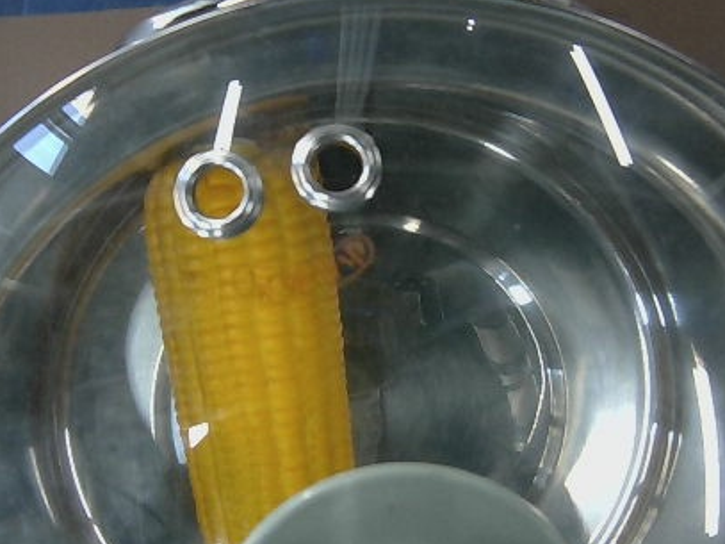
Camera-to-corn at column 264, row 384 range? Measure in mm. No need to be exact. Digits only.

209

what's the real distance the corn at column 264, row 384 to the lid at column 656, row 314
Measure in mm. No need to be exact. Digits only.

116

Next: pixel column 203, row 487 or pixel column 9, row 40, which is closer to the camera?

pixel column 203, row 487

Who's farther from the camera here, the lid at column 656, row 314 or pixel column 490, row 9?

lid at column 656, row 314

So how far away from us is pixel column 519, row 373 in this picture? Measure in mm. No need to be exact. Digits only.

274

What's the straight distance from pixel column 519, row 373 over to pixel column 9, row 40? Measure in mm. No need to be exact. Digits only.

207

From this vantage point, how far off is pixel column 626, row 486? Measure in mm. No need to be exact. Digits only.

259

